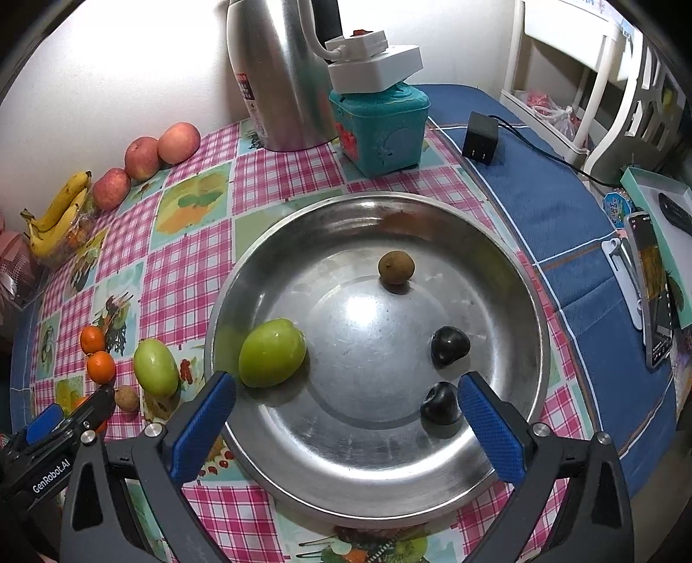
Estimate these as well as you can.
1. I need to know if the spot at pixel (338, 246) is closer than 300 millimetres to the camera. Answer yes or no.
yes
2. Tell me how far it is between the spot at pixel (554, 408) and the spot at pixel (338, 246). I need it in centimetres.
roughly 22.0 centimetres
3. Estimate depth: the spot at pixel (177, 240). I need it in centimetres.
roughly 24.9 centimetres
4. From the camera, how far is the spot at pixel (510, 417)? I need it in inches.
roughly 2.7 inches
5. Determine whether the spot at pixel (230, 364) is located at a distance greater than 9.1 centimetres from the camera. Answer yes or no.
yes
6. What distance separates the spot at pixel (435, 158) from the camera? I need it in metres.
roughly 0.259 metres
